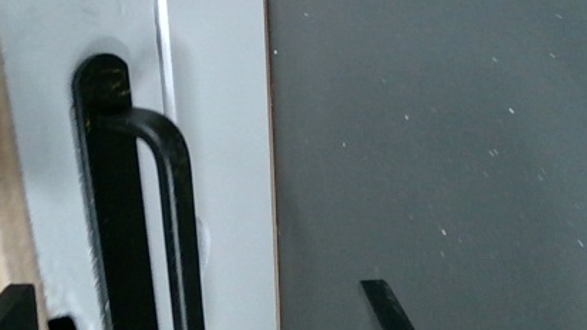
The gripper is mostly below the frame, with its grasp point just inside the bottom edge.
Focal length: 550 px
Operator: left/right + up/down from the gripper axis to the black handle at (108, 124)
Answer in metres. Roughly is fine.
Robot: You'd move 0.04 m to the left and 0.05 m up.
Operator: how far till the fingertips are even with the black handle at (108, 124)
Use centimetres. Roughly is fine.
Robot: Roughly 4 cm.
